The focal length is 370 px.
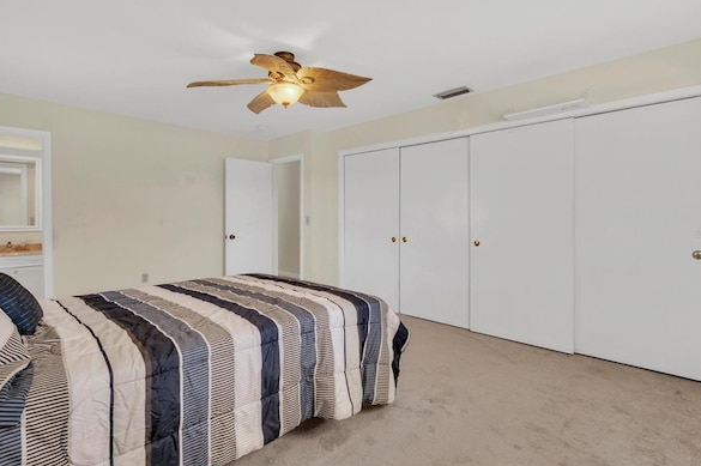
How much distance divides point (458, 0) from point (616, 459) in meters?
2.46

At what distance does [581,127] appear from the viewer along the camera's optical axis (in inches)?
115

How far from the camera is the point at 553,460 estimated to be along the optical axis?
1.69 m

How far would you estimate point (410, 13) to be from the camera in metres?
2.18

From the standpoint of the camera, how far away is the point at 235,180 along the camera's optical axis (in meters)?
5.08

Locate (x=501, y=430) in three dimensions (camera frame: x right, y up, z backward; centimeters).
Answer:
(80, -104, -193)

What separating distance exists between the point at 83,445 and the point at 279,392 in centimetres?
75

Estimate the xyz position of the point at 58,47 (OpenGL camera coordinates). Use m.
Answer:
(-2.05, 1.30, -2.60)

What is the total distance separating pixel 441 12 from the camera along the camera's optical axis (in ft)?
7.10

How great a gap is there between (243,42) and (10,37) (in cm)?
154

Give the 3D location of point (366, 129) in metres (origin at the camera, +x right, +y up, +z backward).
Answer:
(0.19, 1.26, -4.50)

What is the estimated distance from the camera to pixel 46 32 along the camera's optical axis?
7.86ft

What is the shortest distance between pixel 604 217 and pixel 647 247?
346 millimetres

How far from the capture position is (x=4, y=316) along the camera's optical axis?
1423 mm

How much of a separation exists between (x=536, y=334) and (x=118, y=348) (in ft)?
10.2

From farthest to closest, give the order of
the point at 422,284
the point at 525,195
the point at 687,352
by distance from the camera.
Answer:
the point at 422,284, the point at 525,195, the point at 687,352

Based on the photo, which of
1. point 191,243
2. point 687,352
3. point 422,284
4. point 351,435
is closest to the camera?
point 351,435

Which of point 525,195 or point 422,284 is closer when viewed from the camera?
point 525,195

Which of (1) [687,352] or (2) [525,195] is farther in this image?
(2) [525,195]

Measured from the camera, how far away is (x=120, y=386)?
1285 mm

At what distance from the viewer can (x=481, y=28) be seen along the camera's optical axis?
233cm

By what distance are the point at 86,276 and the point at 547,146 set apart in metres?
4.76

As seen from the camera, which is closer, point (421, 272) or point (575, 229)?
point (575, 229)
